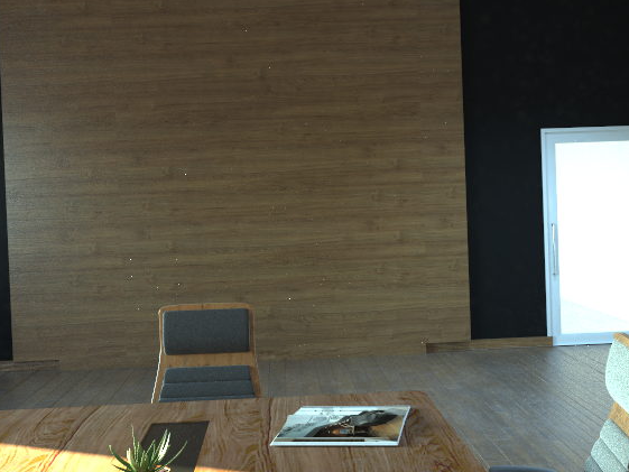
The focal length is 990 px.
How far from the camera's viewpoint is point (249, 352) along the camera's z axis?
4.20 metres

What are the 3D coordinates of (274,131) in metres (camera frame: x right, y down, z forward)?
(-0.39, -1.01, 9.60)

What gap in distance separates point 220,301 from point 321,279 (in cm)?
100

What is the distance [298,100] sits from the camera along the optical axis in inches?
378

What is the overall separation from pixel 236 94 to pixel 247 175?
785 millimetres

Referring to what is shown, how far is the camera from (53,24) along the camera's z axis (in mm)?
9481

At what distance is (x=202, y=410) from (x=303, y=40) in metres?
6.49

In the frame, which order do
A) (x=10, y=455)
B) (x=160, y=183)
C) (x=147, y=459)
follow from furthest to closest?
(x=160, y=183), (x=10, y=455), (x=147, y=459)

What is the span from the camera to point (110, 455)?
300 cm

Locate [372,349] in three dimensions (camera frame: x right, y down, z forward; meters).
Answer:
(0.57, 1.10, 9.67)

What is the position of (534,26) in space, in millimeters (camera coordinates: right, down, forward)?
(2172, -2072, 9752)

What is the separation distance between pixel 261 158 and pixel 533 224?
109 inches

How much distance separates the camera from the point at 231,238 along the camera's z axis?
31.5 ft

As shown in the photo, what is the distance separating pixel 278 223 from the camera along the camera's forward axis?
9.63 m

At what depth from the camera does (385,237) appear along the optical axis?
967 centimetres

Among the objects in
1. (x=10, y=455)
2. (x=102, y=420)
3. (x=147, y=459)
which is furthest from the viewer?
(x=102, y=420)

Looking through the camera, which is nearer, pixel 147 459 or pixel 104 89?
pixel 147 459

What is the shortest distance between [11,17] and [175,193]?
2274 millimetres

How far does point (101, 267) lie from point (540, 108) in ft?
15.0

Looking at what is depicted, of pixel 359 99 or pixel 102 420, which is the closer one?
pixel 102 420

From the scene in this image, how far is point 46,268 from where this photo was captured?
9.56 m

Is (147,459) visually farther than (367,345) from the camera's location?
No

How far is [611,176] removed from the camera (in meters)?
9.86
